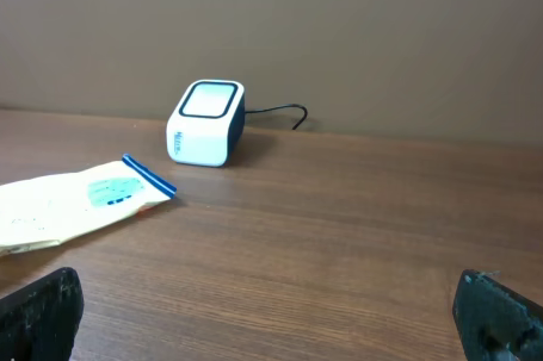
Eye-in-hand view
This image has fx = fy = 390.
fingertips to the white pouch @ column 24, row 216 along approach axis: 24 centimetres
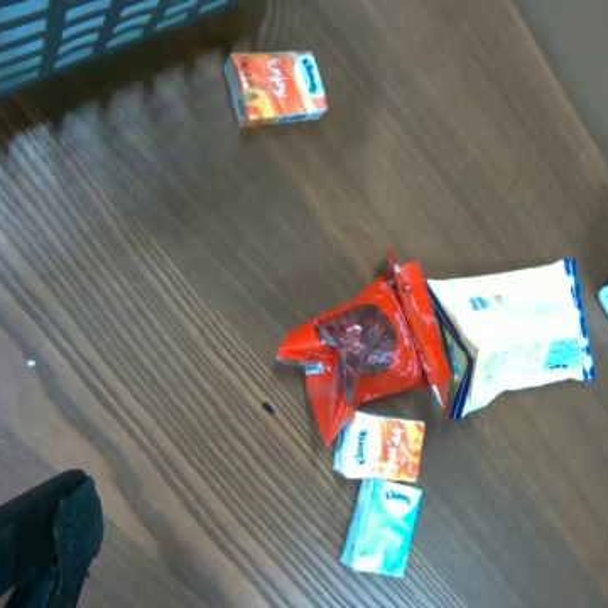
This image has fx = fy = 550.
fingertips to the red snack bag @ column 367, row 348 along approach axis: 30 centimetres
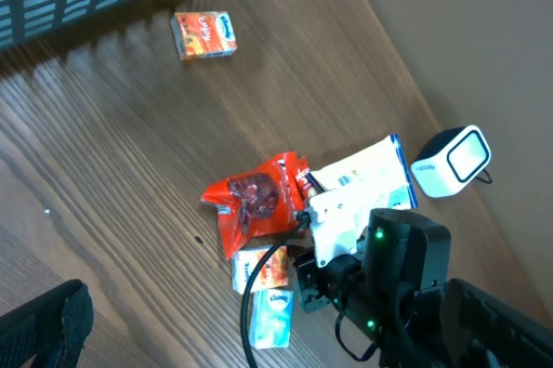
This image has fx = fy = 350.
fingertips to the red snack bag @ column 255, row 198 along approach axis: 30 centimetres
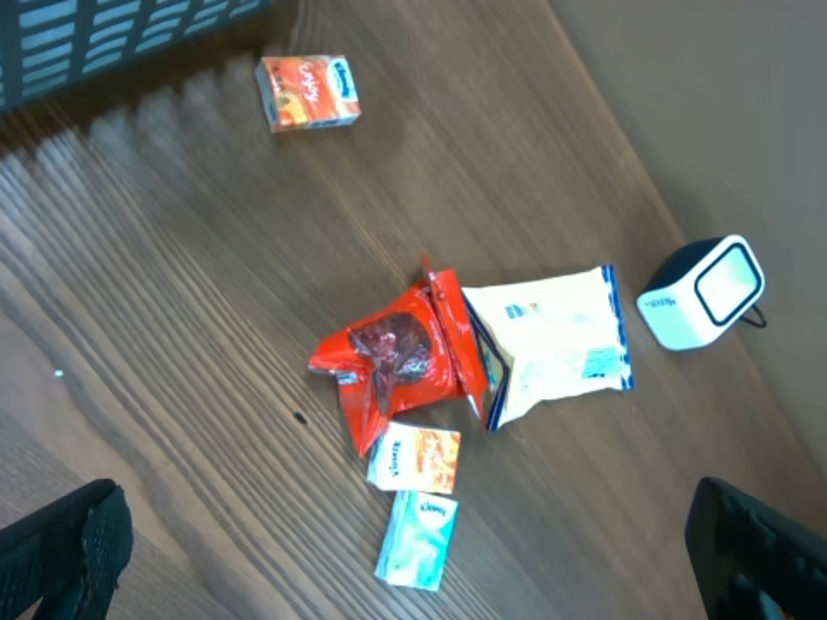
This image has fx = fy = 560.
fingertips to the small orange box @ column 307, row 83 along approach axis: 40 centimetres
